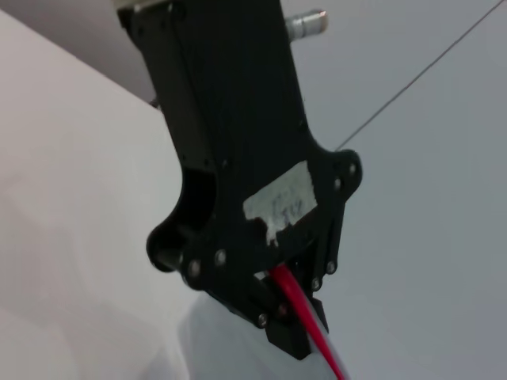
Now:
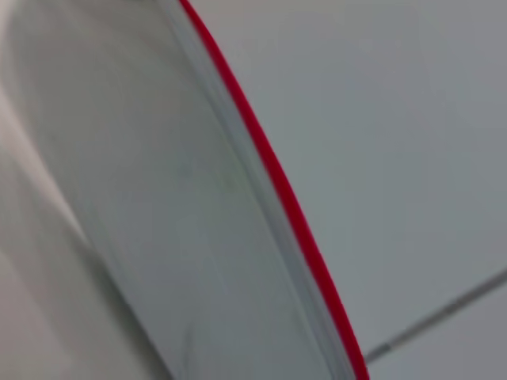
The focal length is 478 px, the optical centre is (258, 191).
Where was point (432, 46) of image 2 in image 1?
out of view
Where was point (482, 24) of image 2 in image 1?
out of view
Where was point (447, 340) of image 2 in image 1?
out of view
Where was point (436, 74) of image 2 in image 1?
out of view
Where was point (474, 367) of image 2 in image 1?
out of view
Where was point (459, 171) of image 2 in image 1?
out of view
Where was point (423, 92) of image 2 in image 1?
out of view
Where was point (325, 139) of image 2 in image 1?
[445, 354]
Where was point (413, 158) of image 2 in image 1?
out of view
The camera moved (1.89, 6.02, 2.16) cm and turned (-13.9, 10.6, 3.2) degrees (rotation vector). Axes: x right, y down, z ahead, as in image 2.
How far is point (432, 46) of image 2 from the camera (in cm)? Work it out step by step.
Match in image 1: out of view, so can't triangulate
Depth by eye ≈ 33.6 cm
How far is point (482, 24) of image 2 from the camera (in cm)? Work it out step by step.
Match in image 1: out of view, so can't triangulate
Depth by eye ≈ 32.1 cm
